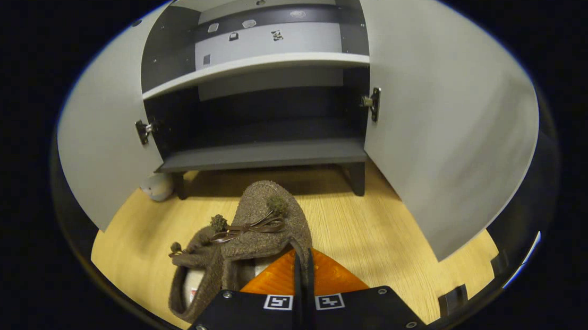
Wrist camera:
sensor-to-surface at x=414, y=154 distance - 168 mm
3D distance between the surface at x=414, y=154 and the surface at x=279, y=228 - 181 mm
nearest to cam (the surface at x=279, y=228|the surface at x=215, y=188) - the surface at x=279, y=228
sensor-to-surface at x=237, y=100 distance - 542 mm
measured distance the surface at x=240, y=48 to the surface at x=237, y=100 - 225 mm
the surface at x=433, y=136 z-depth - 130 mm
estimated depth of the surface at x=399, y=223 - 307 mm
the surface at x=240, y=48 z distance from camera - 425 mm
